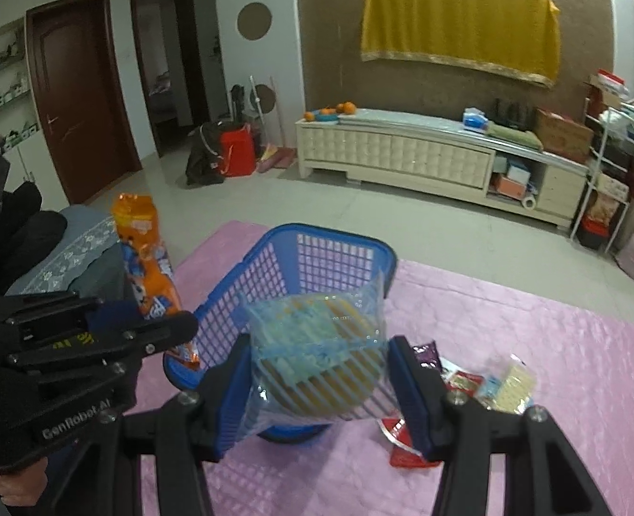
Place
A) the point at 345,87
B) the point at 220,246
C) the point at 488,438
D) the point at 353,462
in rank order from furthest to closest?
the point at 345,87, the point at 220,246, the point at 353,462, the point at 488,438

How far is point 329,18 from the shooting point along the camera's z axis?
52.99 inches

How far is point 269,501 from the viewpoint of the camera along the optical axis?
8.83 inches

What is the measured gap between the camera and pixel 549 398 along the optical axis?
267 millimetres

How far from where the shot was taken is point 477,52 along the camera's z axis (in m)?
1.086

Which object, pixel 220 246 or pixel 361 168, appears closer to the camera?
pixel 220 246

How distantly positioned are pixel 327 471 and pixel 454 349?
232 millimetres

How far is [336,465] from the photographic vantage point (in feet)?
0.841

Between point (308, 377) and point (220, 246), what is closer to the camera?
point (308, 377)

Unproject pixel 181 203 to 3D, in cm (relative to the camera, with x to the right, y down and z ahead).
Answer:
(-85.7, -34.5, 168.6)

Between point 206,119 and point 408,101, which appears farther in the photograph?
point 206,119

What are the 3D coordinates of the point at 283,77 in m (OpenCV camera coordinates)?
(-0.227, -1.212, 1.686)

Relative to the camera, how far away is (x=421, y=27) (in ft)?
3.706

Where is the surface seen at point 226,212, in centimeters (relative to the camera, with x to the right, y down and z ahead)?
(-50.0, -24.9, 154.4)

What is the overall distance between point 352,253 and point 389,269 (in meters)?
0.067

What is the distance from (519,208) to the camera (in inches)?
50.08

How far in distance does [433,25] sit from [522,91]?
61.7 cm

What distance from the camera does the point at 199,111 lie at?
9.637 feet

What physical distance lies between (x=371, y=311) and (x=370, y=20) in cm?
175.6

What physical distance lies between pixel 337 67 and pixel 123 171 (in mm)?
2134

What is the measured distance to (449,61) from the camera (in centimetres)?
119.4

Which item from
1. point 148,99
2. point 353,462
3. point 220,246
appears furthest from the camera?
point 148,99

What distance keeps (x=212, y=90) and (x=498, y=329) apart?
3.394m
